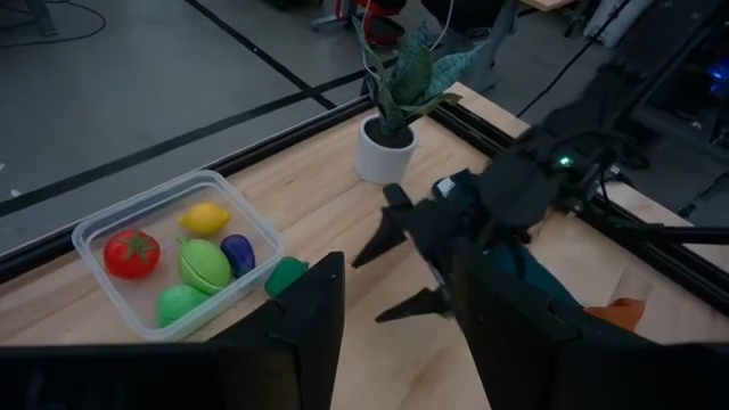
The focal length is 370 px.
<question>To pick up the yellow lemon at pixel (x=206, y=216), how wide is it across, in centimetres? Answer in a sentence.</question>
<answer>I'd say 4.2 cm.</answer>
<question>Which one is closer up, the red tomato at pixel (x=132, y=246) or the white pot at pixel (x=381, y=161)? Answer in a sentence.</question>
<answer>It looks like the red tomato is nearer.</answer>
